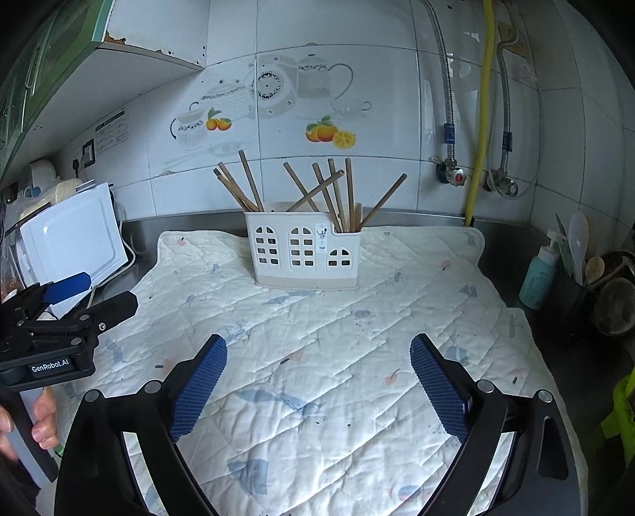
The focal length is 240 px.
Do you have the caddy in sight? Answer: Yep
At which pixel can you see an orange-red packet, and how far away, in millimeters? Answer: Not in view
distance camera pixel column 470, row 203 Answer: 435 millimeters
